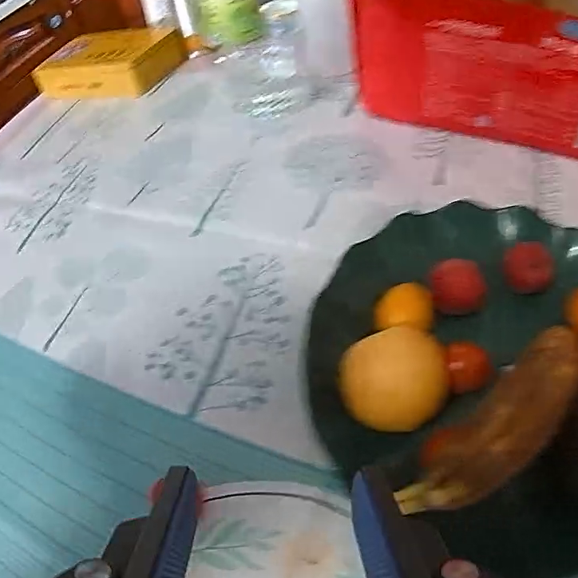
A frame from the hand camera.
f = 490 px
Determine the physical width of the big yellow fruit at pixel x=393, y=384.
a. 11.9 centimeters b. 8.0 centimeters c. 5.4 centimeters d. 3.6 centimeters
c
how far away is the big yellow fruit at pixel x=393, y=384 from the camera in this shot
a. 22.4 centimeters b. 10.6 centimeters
a
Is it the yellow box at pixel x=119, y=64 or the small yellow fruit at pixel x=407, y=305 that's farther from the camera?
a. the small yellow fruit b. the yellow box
b
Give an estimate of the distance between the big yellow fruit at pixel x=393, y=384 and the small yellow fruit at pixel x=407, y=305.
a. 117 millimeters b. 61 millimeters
b
